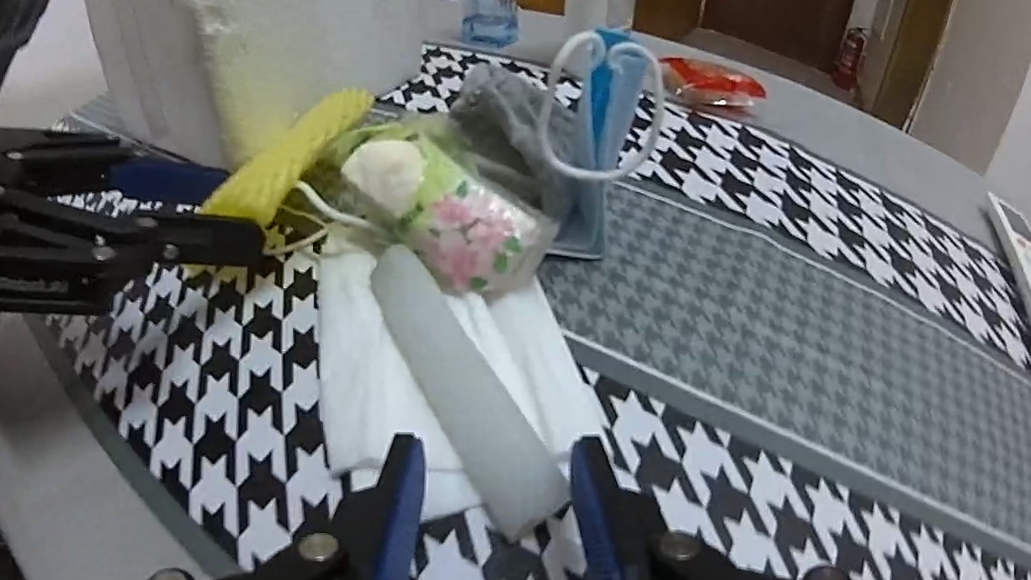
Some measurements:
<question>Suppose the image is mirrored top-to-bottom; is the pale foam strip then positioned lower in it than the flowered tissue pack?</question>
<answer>No</answer>
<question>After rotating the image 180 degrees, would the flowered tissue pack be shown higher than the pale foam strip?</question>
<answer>No</answer>
